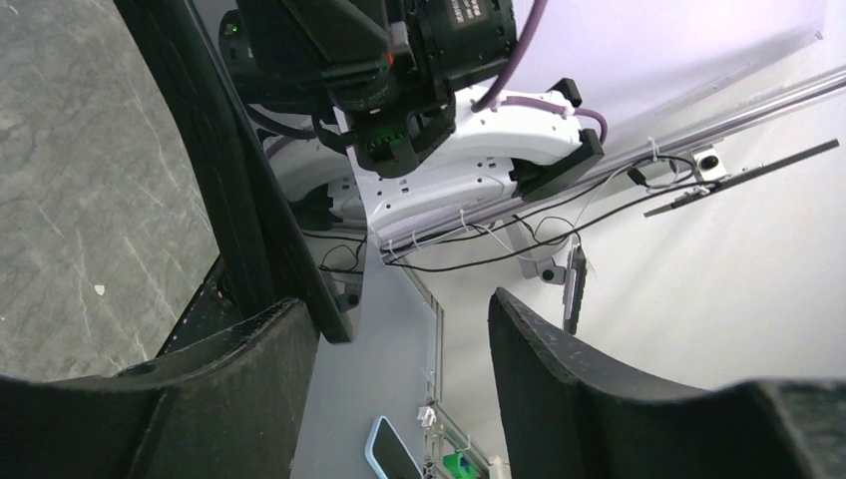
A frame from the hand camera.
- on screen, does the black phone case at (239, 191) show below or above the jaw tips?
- above
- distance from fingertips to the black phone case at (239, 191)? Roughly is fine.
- 7cm
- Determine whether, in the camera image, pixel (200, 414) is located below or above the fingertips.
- below
